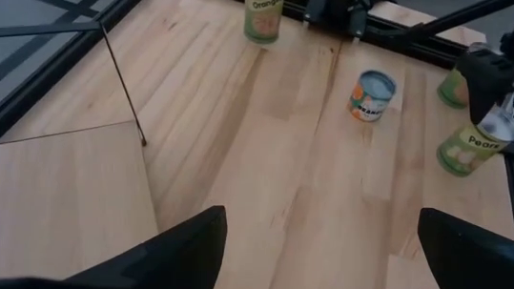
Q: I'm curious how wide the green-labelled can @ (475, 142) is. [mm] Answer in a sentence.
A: The true width of the green-labelled can @ (475, 142) is 58 millimeters.
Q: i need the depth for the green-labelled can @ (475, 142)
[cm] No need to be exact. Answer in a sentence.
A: From where the picture was taken, the green-labelled can @ (475, 142) is about 44 centimeters away.
